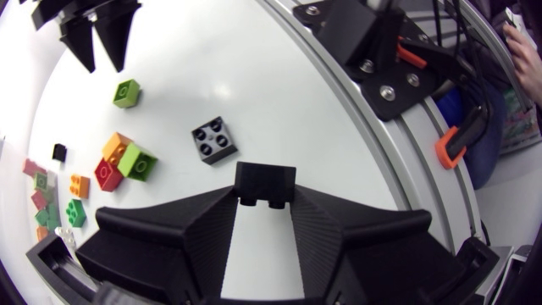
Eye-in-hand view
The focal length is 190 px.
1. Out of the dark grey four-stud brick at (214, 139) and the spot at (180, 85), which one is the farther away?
The spot at (180, 85)
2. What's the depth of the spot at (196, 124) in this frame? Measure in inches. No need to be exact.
8 in
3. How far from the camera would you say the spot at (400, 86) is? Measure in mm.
132 mm
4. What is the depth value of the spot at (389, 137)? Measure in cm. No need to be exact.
13 cm
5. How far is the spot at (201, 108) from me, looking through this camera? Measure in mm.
199 mm
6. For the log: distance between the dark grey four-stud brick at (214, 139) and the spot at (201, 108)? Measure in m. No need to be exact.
0.05 m
